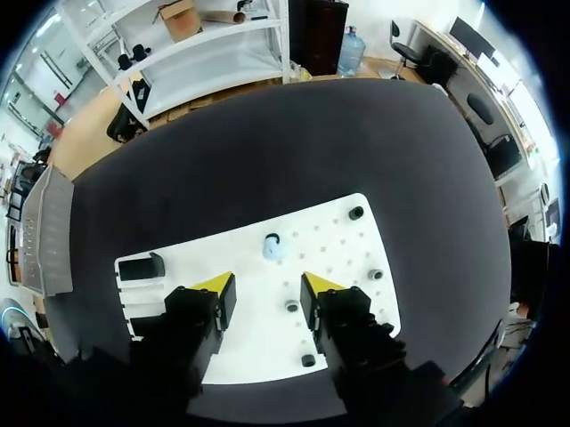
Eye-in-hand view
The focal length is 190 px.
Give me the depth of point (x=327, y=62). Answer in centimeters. 110.3
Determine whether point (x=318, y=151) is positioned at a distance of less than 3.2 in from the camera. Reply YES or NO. NO
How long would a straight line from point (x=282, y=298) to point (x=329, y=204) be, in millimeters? 96
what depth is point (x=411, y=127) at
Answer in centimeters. 20.5
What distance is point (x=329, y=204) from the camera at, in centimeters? 17.3
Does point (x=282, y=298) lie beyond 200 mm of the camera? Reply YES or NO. NO
